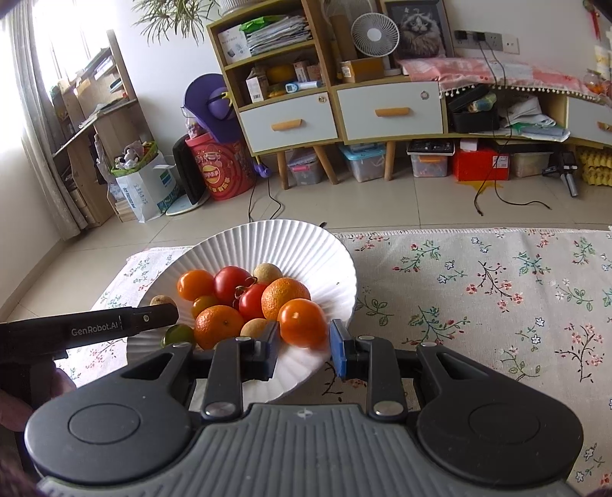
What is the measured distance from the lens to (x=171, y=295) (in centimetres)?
25.3

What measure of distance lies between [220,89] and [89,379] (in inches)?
43.76

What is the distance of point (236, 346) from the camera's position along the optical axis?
0.287ft

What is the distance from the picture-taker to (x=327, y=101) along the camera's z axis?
84.5cm

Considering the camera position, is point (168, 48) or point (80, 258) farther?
point (80, 258)

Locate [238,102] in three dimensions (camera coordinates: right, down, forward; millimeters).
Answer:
(-243, -587, 930)

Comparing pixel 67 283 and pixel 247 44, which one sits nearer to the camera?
pixel 247 44

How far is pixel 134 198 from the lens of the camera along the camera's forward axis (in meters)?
1.286

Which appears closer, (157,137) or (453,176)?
(453,176)

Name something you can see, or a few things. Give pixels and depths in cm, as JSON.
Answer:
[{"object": "wooden cabinet", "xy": [329, 114], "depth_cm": 87.4}, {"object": "white fan", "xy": [375, 32], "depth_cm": 72.2}, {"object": "floral tablecloth", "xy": [497, 282], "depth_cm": 20.0}]

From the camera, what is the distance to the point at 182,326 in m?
0.200

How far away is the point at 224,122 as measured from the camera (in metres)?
1.037

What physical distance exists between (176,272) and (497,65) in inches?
41.97

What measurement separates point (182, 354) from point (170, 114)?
157.2cm

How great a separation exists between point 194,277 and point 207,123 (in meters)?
1.002

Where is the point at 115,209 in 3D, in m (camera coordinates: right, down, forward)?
(-1.172, -0.312, 1.479)

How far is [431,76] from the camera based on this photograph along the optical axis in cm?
69.4

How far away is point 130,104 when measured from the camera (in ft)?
4.015
